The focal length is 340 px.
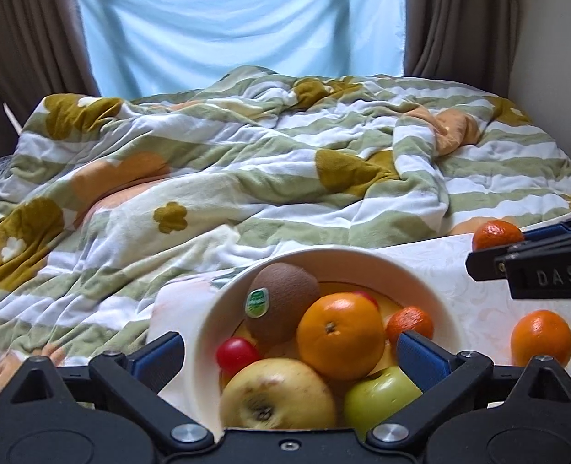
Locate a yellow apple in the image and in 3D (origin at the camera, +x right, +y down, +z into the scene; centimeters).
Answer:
(278, 395), at (-0.4, 8.3, 16.0)

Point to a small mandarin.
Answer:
(410, 324)

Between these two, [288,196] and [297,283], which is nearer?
[297,283]

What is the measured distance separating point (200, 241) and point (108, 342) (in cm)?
23.6

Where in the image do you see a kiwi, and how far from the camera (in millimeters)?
(288, 304), 225 millimeters

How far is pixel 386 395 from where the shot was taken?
0.536ft

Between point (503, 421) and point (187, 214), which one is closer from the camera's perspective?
point (503, 421)

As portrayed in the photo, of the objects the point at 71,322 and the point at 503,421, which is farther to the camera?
the point at 71,322

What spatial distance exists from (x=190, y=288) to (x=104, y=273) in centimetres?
33.9

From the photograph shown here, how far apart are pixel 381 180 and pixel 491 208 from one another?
0.230m

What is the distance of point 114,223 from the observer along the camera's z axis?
59.0cm

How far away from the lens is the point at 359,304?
0.201 m

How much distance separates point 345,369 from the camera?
18.3 centimetres

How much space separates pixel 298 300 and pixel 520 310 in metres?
0.199

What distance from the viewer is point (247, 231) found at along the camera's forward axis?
601 millimetres

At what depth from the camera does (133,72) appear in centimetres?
120.1

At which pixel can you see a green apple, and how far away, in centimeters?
(377, 397), 16.3 centimeters

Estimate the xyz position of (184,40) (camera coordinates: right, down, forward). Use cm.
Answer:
(-39.3, -75.8, 114.3)

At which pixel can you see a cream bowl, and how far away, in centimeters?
[397, 269], 25.0 centimeters

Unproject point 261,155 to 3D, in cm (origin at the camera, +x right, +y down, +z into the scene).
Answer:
(-5.0, -16.3, 71.0)

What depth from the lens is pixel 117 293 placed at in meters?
0.530

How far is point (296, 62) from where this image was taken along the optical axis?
1.261m
